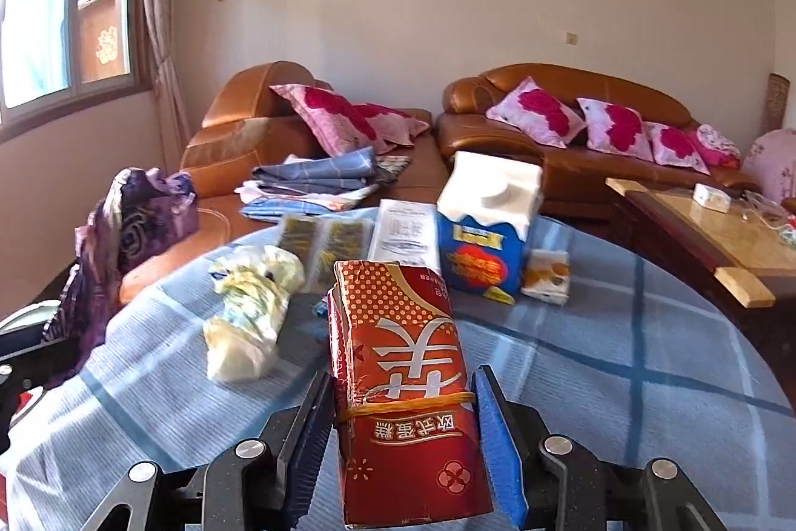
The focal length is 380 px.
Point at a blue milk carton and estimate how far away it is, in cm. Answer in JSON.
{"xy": [489, 199], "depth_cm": 26.0}
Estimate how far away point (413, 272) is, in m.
0.13
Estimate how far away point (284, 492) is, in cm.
6.8
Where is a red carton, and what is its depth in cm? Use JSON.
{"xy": [412, 464], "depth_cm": 9.7}
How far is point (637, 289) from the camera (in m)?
0.29
